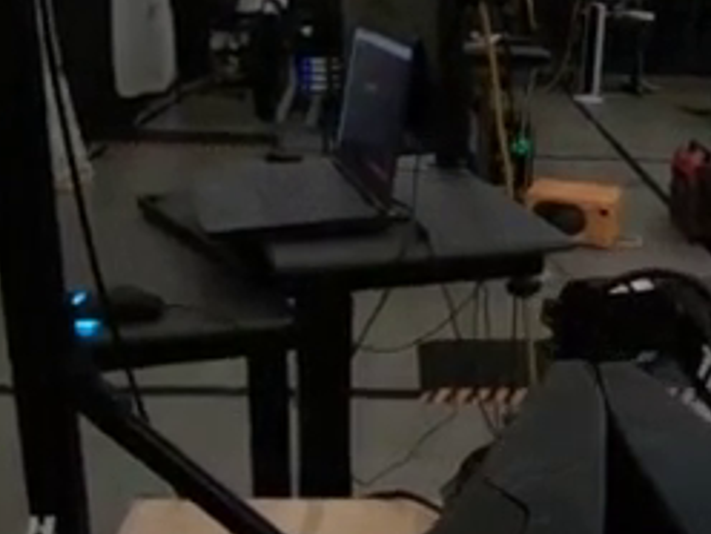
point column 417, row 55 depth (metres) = 1.285
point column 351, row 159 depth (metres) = 1.549
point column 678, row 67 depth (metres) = 6.118
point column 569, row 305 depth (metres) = 0.564
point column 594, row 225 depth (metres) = 4.402
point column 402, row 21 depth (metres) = 1.358
